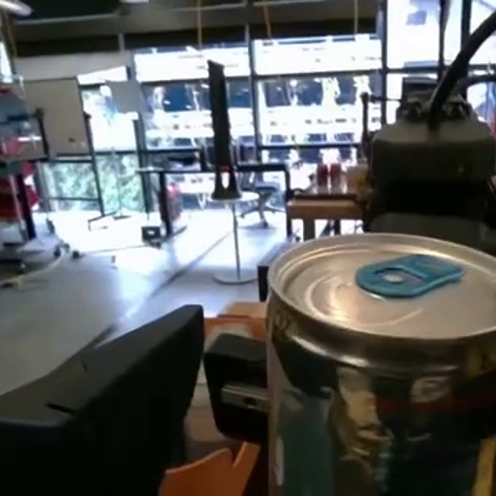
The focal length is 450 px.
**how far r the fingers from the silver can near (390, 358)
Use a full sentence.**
The silver can near (390, 358) lies roughly 0.036 m from the fingertips.

